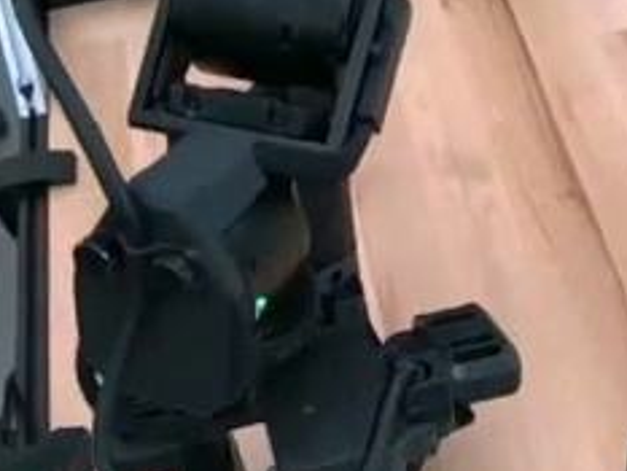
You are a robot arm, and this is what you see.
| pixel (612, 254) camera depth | 51.5 centimetres |
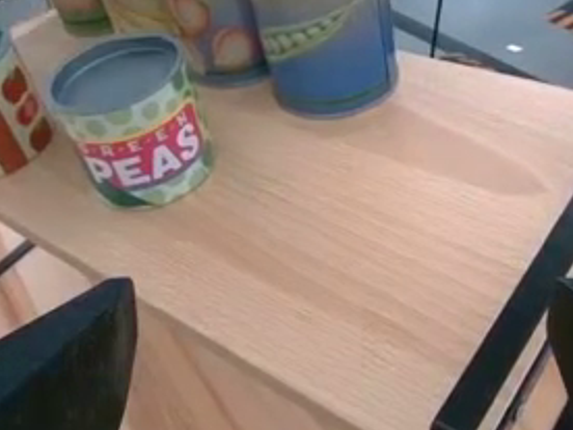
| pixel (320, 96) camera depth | 33.5 centimetres |
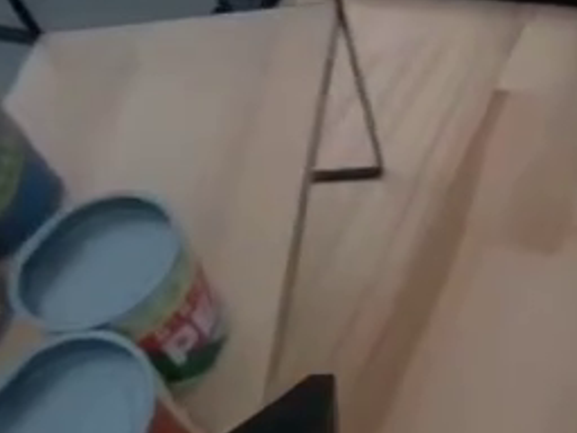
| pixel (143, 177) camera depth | 39.7 centimetres |
